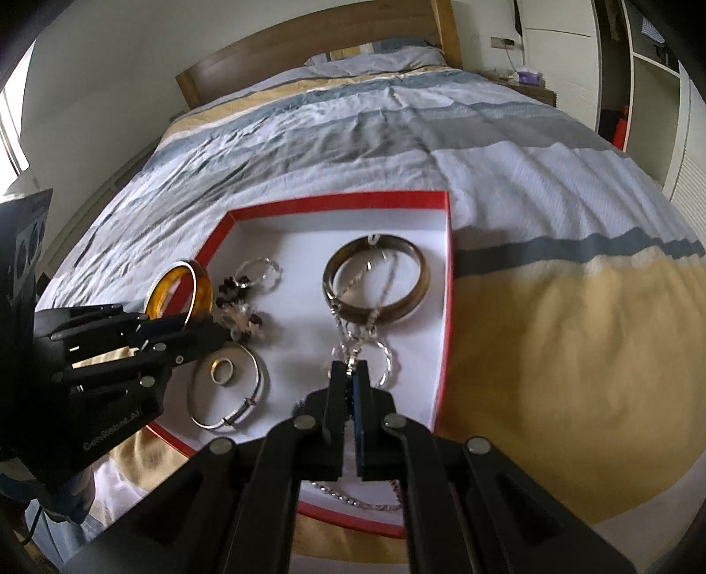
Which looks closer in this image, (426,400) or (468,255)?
(426,400)

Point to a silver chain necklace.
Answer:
[353,283]

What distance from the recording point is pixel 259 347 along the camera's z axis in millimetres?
185

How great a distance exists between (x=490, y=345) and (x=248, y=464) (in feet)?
0.444

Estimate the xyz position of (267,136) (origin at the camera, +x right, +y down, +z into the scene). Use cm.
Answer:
(-19.7, -38.5, 54.7)

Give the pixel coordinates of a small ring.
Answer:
[222,370]

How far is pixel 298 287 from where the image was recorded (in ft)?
0.682

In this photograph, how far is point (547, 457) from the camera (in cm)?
9.1

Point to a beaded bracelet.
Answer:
(241, 300)

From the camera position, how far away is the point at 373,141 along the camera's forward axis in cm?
34.3

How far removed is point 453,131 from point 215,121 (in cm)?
130.7

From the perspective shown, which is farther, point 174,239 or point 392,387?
point 174,239

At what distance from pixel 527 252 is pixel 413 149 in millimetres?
213

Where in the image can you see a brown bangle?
(415, 292)

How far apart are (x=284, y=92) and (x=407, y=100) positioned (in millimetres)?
856

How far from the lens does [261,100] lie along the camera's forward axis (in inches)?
40.28

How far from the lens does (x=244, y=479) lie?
0.199 feet

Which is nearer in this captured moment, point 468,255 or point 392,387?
point 392,387

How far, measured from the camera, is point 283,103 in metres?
0.848

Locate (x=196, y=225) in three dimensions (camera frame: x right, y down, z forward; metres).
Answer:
(-0.218, -0.101, 0.332)

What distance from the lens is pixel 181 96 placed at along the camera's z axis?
1.308 meters

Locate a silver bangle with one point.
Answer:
(247, 403)
